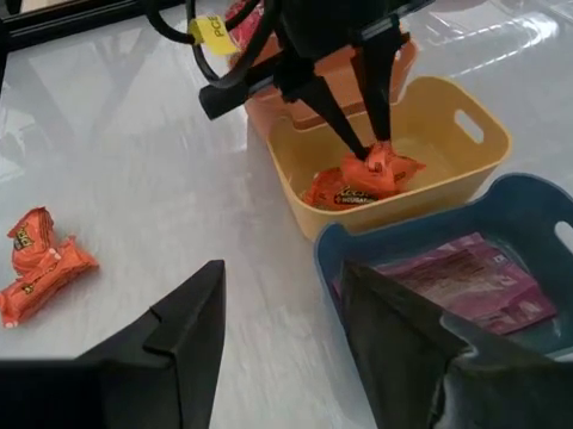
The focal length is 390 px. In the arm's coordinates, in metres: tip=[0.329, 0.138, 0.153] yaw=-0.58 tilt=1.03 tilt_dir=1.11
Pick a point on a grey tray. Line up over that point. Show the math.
Grey tray: at (541, 215)
Spot straight below the gripper: (318, 402)
Error right in the picture ≈ 0.150 m
Error up in the picture ≈ 0.094 m
Picture right, in the arm's axes = (cos(yaw), sin(yaw)) = (cos(-0.58), sin(-0.58)) = (0.836, -0.548)
Picture up, in the arm's axes = (-sin(yaw), cos(yaw)) = (0.548, 0.836)
Move = error right × picture right + error up × picture up = 0.150 × (0.836, -0.548) + 0.094 × (0.548, 0.836) = (0.177, -0.004) m
Goal = tip + move = (0.329, 0.138) + (0.177, -0.004) = (0.506, 0.134) m
Distance to move = √(0.177² + (-0.004)²) = 0.177 m
Lined up before the move (within 0.02 m)? 0.177 ≥ 0.02, so no
